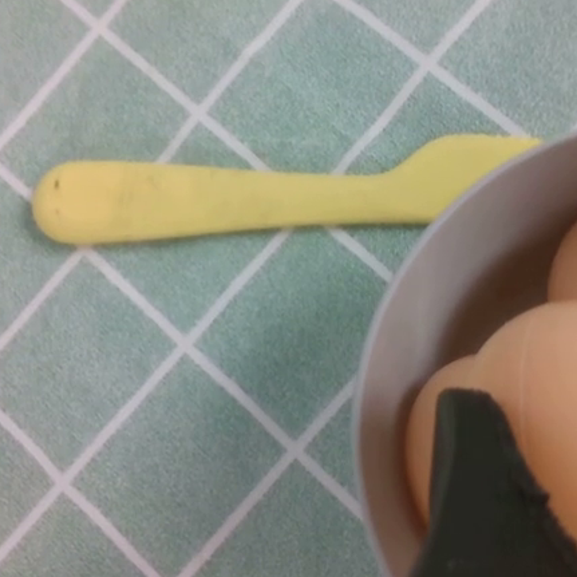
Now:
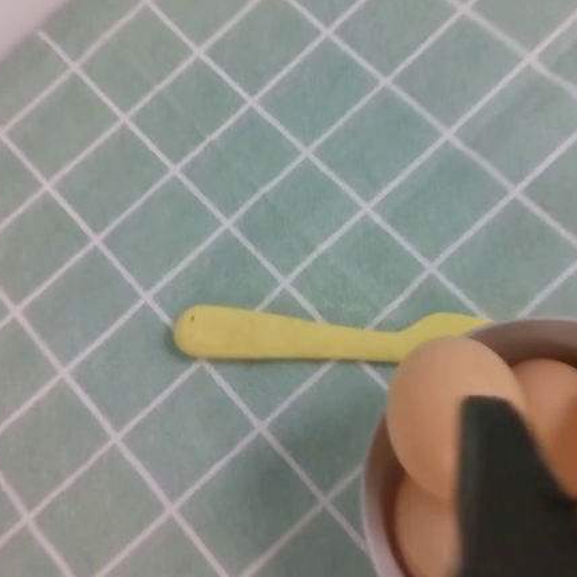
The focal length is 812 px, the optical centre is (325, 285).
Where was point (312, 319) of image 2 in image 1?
[247, 167]
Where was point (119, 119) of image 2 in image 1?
out of view
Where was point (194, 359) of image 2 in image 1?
[72, 247]
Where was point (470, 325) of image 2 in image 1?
[502, 154]
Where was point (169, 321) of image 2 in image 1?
[26, 192]
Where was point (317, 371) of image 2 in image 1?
[264, 248]
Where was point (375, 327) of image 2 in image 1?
[347, 169]
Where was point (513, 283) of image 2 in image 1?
[565, 72]
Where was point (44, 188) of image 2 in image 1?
out of view
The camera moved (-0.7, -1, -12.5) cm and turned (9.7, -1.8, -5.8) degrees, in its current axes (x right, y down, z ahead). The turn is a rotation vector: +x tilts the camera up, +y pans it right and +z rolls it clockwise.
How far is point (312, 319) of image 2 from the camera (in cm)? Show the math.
Match in image 1: (247, 167)
Lens distortion: small
Without the rotation = (247, 167) rotated by (-9.7, 1.8, 5.8) degrees = (279, 299)
Parallax in x = 279 - 312 = -33 px
Pixels from centre = 279 - 325 = -46 px
Depth = (focal length * move right - pixels from centre * move ahead) / parallax = (812 * (-0.7) - (-46) * (-12.5)) / (-33) = (-568.4 - 575) / (-33) = -1143.4 / (-33) = 34.6 cm
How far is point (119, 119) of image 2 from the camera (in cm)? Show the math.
Match in image 1: out of view, so can't triangulate
Depth by eye ≈ 40.6 cm
